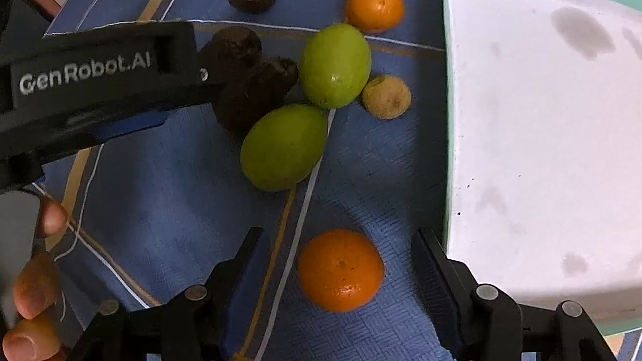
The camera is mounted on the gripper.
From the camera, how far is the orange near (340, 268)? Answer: 11.7 cm
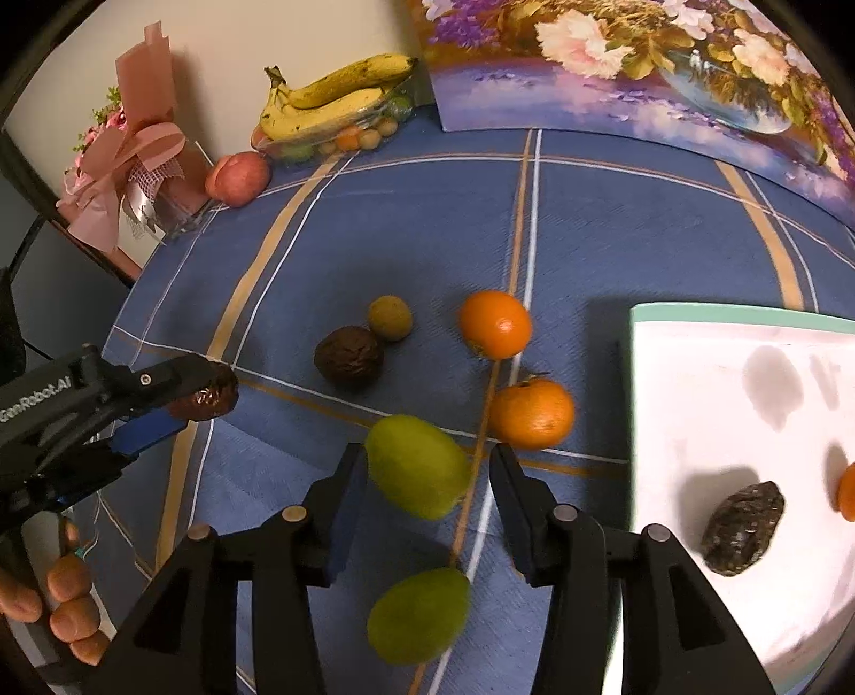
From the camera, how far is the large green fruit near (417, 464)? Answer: 11.3 cm
